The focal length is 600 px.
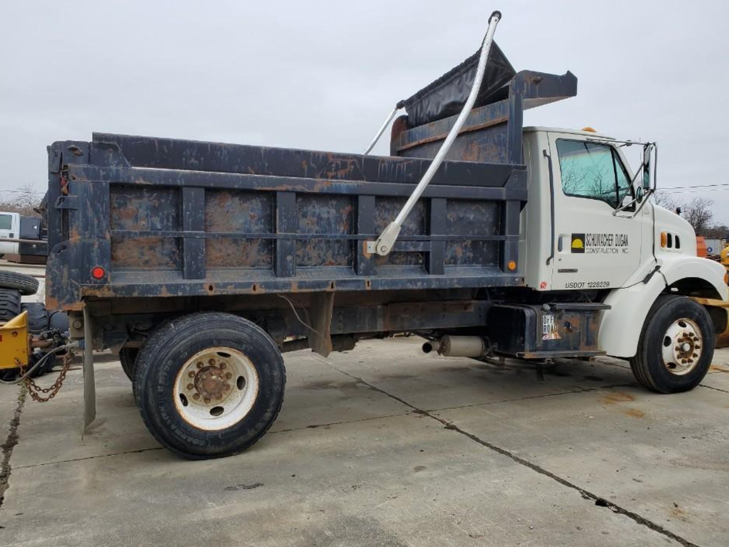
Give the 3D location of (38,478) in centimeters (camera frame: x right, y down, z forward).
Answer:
(-216, 136, 400)

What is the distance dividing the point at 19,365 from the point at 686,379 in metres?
6.32

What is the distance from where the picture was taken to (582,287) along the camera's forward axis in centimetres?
587

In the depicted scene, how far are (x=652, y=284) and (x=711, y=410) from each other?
1.33 m

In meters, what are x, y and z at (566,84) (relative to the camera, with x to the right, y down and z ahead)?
(1.85, -1.73, 5.55)

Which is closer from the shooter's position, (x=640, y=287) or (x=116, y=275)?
(x=116, y=275)

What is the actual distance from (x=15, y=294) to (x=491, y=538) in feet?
18.4

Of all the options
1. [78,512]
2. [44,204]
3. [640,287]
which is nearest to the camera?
[78,512]

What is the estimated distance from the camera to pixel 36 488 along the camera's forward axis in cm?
384

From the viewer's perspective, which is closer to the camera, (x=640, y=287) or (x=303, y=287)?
(x=303, y=287)

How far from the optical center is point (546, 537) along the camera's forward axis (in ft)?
10.9

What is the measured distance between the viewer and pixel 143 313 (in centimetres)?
461

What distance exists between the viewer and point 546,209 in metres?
5.56

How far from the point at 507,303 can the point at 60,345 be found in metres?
4.20

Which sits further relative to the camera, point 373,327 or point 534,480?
point 373,327

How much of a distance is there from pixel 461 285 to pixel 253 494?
7.95 feet

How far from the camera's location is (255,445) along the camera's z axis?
4.71 meters

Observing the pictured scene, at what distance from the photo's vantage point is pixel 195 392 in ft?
14.4

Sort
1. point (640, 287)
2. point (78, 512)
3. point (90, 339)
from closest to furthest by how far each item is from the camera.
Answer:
point (78, 512) → point (90, 339) → point (640, 287)

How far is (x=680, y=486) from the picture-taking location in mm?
4036

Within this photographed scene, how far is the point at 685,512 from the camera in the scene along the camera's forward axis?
12.0 ft

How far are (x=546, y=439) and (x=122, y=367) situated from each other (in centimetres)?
393

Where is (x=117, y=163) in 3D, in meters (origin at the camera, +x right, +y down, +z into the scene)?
(-1.65, -0.74, 4.03)
